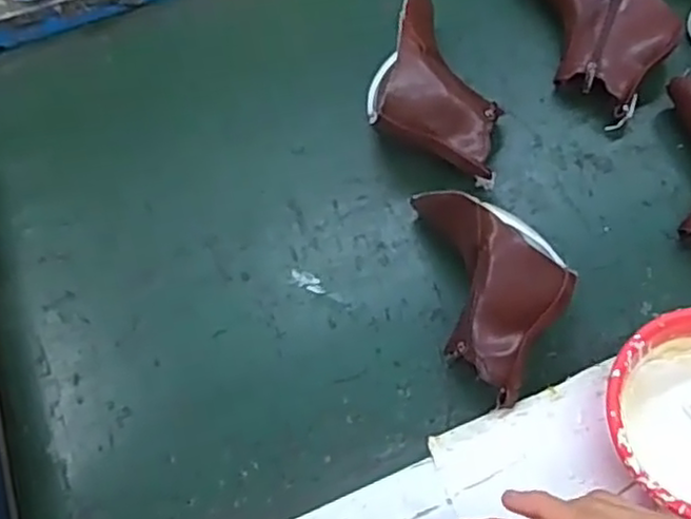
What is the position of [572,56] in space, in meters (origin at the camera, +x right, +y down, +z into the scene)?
(0.288, -0.253, 0.871)

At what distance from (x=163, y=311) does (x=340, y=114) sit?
1.057 feet

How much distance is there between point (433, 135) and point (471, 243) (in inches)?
6.28

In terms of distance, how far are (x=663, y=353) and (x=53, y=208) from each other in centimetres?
72.0

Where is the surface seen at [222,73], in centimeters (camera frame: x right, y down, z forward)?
(-15.2, -24.7, 101.1)

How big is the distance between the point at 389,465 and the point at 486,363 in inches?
5.50

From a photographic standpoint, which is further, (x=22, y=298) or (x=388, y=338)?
(x=22, y=298)

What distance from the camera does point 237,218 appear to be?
88.3cm

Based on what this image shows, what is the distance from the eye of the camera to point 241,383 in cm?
78.5

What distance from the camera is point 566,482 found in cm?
64.7

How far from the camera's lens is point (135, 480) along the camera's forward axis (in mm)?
760

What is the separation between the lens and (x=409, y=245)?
2.736 feet

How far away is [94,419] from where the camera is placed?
798 millimetres

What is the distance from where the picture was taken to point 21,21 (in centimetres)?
105.5

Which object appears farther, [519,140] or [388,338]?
[519,140]

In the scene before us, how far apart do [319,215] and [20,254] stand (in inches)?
13.58

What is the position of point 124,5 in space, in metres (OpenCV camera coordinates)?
(-0.288, -0.345, 1.064)

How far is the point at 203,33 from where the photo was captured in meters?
1.05

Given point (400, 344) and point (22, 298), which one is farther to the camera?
point (22, 298)

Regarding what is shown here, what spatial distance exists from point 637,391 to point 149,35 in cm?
80.5

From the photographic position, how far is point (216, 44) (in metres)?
1.04
